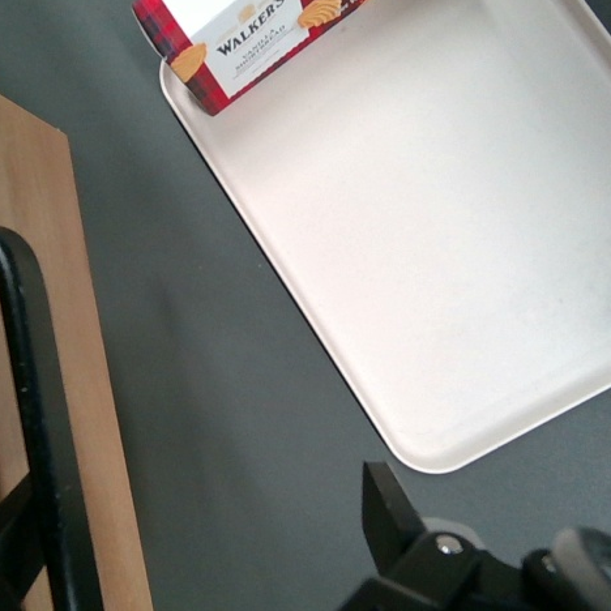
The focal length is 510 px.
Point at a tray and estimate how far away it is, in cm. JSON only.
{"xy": [436, 174], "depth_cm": 35.9}
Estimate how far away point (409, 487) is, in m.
0.371
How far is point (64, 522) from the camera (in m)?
0.118
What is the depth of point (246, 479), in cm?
39.6
